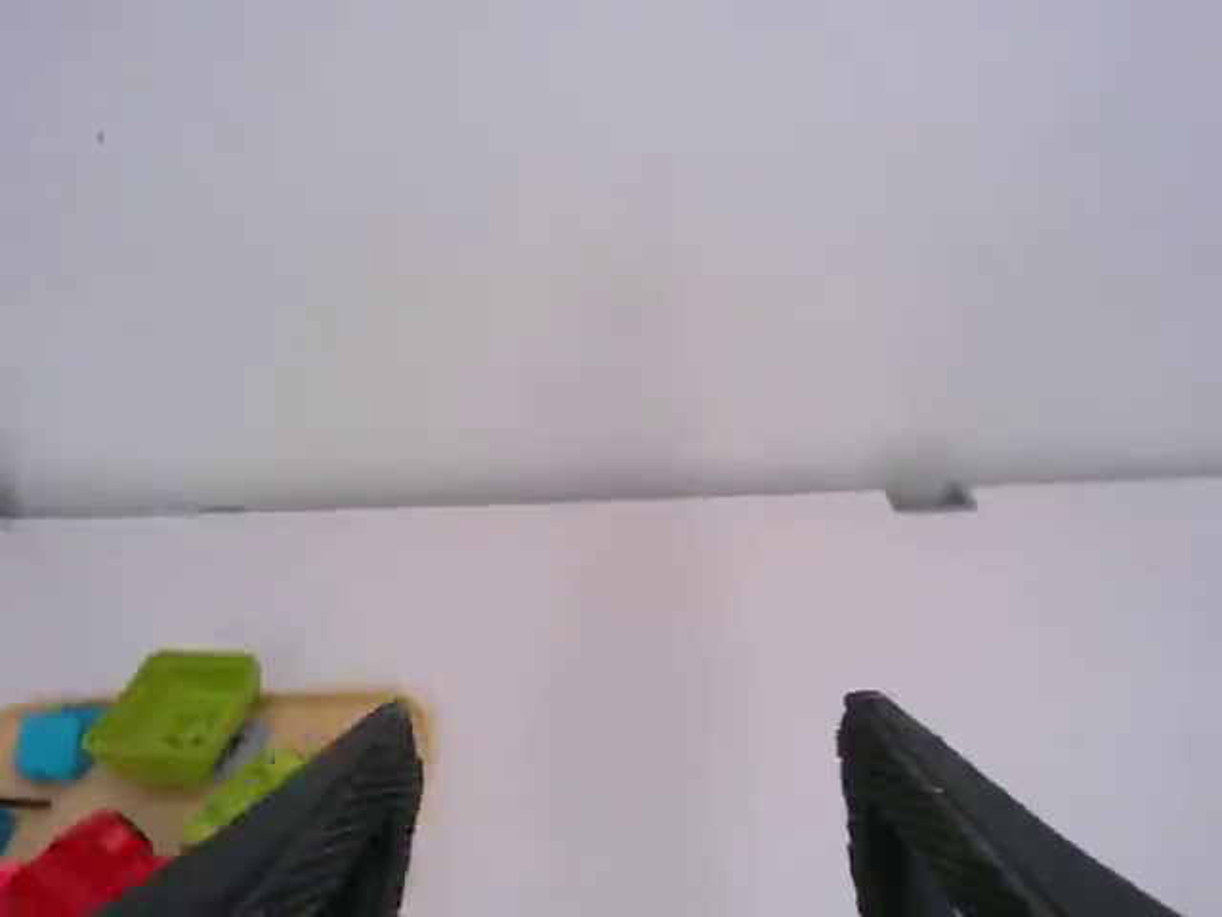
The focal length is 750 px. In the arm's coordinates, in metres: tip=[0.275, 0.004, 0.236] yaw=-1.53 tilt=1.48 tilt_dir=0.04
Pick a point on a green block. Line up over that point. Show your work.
Green block: pixel (178, 719)
Going straight down, the gripper lands: below the image
Offset right in the image ≈ -0.249 m
Offset up in the image ≈ 0.206 m
Image right, in the arm's axes = (cos(yaw), sin(yaw)) = (cos(-1.53), sin(-1.53)) = (0.041, -0.999)
Image up, in the arm's axes = (-sin(yaw), cos(yaw)) = (0.999, 0.041)
Move = offset right * image right + offset up * image up = -0.249 * (0.041, -0.999) + 0.206 * (0.999, 0.041) = (0.196, 0.257) m
New position = tip + move = (0.275, 0.004) + (0.196, 0.257) = (0.471, 0.261) m
Length of the move = sqrt(0.196^2 + 0.257^2) = 0.323 m
Lined up before moving (within 0.02 m)? 0.323 >= 0.02, so no
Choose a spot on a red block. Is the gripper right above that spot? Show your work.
Red block: pixel (83, 864)
Going straight down, the gripper lands: below the image
Offset right in the image ≈ -0.257 m
Offset up in the image ≈ 0.133 m
Image right, in the arm's axes = (cos(yaw), sin(yaw)) = (cos(-1.53), sin(-1.53)) = (0.041, -0.999)
Image up, in the arm's axes = (-sin(yaw), cos(yaw)) = (0.999, 0.041)
Move = offset right * image right + offset up * image up = -0.257 * (0.041, -0.999) + 0.133 * (0.999, 0.041) = (0.122, 0.262) m
New position = tip + move = (0.275, 0.004) + (0.122, 0.262) = (0.397, 0.266) m
Length of the move = sqrt(0.122^2 + 0.262^2) = 0.289 m
Lined up (within 0.02 m)? 0.289 >= 0.02, so no
